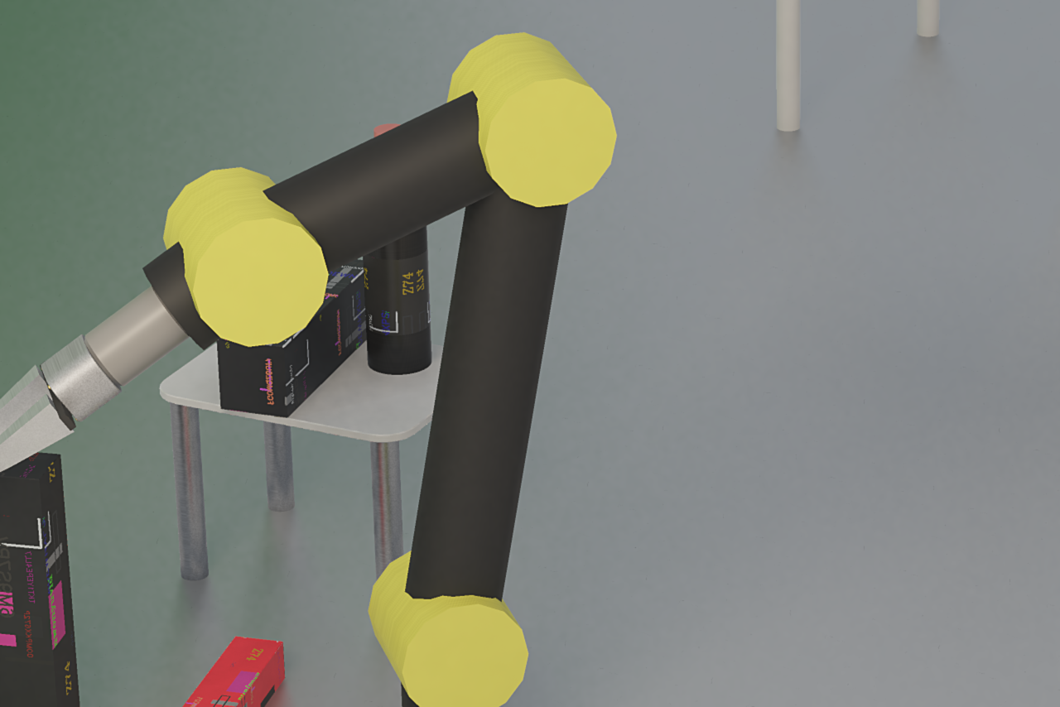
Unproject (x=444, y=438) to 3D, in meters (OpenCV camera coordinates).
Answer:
(-0.070, 0.069, 3.424)

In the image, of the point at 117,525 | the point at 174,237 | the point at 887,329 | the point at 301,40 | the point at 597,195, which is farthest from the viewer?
the point at 301,40

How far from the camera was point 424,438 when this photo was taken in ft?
13.825

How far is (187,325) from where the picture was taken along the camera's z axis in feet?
10.791

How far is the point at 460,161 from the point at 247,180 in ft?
0.560

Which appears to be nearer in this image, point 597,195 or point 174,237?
point 174,237

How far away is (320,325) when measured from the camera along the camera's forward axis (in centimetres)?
384.6

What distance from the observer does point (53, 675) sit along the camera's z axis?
3484 mm

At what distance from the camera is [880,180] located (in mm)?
4834

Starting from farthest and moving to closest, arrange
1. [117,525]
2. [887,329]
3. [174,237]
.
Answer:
[887,329]
[117,525]
[174,237]

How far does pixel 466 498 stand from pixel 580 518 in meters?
0.617

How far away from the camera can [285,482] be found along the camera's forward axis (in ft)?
13.304

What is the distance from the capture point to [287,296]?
3283mm

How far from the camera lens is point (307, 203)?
3.293 metres

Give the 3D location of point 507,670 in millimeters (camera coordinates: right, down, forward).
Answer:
(-19, 262, 3477)

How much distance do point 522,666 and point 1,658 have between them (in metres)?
0.433

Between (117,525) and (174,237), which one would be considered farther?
(117,525)

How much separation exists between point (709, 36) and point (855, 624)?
5.343 feet

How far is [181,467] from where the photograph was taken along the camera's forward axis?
12.756 feet

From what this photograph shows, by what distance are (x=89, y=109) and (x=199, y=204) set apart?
1841 millimetres

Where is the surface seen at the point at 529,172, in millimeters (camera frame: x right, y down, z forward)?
(0, -143, 3310)

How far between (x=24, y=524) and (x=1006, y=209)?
5.407 ft
